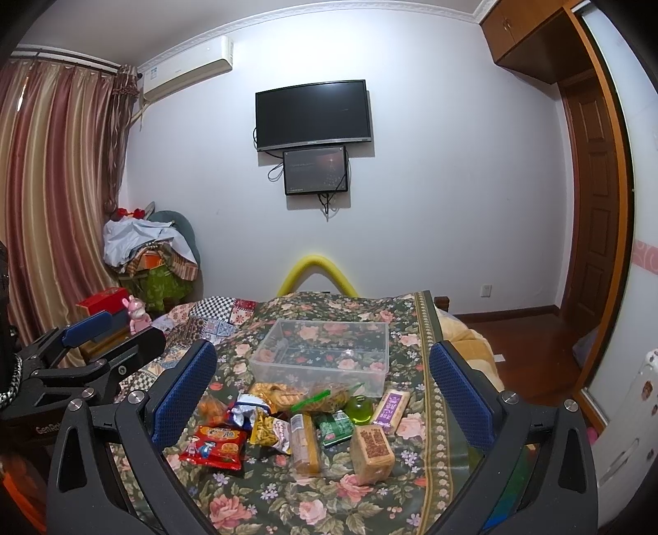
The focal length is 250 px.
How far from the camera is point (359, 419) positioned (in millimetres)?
362

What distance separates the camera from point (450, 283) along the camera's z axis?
1641 millimetres

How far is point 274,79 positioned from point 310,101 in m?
0.374

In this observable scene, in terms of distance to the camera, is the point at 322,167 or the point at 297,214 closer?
the point at 322,167

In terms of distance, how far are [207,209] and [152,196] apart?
60.6 cm

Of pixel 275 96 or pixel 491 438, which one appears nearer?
pixel 491 438

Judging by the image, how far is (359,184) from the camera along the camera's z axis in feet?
5.029

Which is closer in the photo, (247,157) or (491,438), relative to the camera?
(491,438)

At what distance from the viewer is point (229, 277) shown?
6.008ft

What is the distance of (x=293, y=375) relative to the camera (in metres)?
0.439

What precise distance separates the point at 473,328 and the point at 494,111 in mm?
1625

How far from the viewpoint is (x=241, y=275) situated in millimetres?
1815

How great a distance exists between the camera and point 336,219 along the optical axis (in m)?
1.620

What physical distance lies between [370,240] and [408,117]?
34.51 inches

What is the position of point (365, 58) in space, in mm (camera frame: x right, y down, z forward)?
(302, -1458, 1253)

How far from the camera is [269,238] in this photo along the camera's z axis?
1710mm

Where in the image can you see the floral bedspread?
[255,498]

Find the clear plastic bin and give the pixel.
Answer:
(325, 358)

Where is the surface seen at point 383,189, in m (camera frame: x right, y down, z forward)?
(0.390, -0.530, 1.522)
